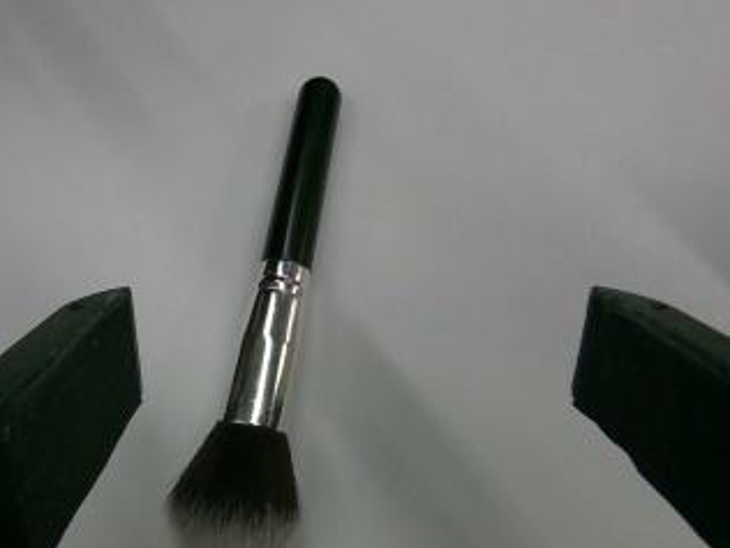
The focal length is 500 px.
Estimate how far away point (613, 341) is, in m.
0.084
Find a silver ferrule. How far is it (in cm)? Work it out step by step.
Location: (269, 352)
Endpoints: (250, 424), (290, 262)
Apparent size = √((290 − 250)² + (424 − 262)²) = 167 px
Real size ≈ 5.0 cm
Distance = focal length × real size / apparent size = 500 × 5.0 / 167 = 15.0 cm
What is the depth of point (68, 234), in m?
0.173
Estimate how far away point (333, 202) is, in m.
0.182
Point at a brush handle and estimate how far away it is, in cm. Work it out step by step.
Location: (292, 237)
Endpoints: (283, 166), (326, 174)
Apparent size = √((326 − 283)² + (174 − 166)²) = 44 px
Real size ≈ 1.5 cm
Distance = focal length × real size / apparent size = 500 × 1.5 / 44 = 17.0 cm
